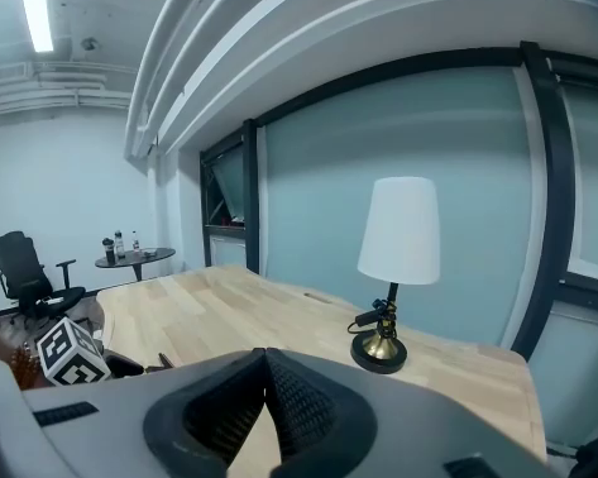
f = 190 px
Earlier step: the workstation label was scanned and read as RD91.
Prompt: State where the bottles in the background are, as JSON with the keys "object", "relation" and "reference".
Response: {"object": "bottles", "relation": "on", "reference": "small round dark table"}

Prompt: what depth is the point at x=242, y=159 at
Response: 1.60 m

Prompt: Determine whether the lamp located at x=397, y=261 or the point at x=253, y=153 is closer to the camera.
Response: the lamp located at x=397, y=261

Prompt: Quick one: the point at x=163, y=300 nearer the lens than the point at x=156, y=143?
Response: yes

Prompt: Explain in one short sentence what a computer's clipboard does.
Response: It temporarily holds copied or cut data so that it can be pasted elsewhere.

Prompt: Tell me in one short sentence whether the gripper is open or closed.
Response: The gripper is closed, with its fingertips touching.

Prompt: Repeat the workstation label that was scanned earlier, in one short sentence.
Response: The workstation label was RD91.

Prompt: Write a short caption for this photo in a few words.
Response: White-shaded lamp on a wooden desk

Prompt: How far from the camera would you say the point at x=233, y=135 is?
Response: 1.48 m

